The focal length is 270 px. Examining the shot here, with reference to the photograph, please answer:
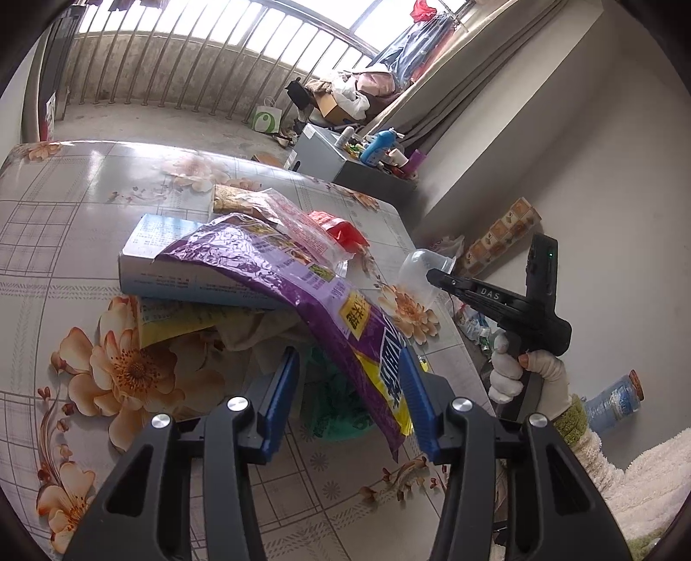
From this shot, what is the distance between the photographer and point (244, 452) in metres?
0.06

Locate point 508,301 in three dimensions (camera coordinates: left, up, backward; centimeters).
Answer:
(-15.1, -1.0, -21.3)

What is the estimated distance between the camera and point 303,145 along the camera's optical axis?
1.06 metres

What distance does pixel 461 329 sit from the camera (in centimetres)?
142.6

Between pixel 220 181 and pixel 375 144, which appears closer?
pixel 220 181

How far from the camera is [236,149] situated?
4.504ft

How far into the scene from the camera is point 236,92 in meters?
1.48

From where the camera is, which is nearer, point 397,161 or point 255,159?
point 255,159

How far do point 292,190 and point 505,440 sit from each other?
39.6cm

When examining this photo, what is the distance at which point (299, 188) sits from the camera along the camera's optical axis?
0.39m

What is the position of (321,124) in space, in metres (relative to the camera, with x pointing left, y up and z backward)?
(0.143, 0.981, -1.337)

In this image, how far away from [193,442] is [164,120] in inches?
77.57

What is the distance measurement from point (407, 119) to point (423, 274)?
1311mm

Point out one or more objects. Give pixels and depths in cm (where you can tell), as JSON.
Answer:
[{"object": "green bag", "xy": [337, 406], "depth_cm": 17.4}, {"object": "white box", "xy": [172, 264], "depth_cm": 13.5}, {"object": "yellow wrapper", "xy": [172, 318], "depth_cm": 14.9}, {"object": "purple snack bag", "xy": [302, 293], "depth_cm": 12.4}, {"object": "plastic bottle", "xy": [613, 404]}]

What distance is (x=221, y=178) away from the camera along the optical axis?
305 mm

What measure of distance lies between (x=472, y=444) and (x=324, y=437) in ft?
0.45

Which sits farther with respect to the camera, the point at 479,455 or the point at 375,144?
the point at 375,144

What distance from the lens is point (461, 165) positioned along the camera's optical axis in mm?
1201
